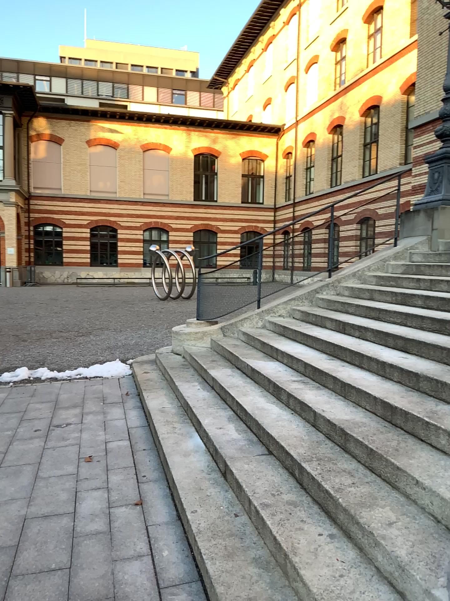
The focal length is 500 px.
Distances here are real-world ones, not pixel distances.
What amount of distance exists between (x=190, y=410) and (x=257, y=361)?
84 centimetres

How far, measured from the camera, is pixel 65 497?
338 cm

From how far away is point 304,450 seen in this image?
9.93 feet

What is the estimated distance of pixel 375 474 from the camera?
2703mm

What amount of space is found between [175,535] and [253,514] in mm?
510

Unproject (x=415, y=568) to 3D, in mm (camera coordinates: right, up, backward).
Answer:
(733, -1052, -1913)

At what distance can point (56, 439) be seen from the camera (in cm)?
444

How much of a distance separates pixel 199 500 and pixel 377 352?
73.8 inches

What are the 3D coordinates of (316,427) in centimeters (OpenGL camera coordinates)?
(64, -93, -347)

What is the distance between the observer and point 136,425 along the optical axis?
4.71 m

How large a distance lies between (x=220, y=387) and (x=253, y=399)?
0.81 metres

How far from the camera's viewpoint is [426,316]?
173 inches

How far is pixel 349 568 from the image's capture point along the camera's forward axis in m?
2.13

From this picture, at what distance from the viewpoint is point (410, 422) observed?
295 cm

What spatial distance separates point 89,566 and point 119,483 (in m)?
0.93

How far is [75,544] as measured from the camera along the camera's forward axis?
9.28 ft

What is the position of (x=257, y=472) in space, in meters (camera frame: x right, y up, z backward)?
(0.21, -1.10, -3.08)
